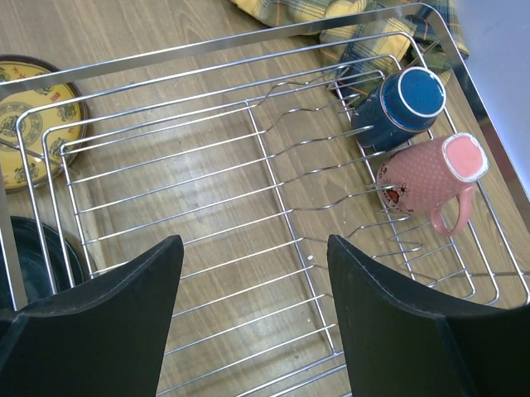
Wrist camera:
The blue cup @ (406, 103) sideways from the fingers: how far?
right 13.1 centimetres
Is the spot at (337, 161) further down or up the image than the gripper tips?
up
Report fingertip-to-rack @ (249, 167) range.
22.6 centimetres
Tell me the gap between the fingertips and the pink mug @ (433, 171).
20.8 centimetres
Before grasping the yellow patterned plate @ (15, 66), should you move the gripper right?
no
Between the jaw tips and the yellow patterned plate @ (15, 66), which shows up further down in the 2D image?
the jaw tips
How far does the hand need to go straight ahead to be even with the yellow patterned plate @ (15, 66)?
25.2 centimetres
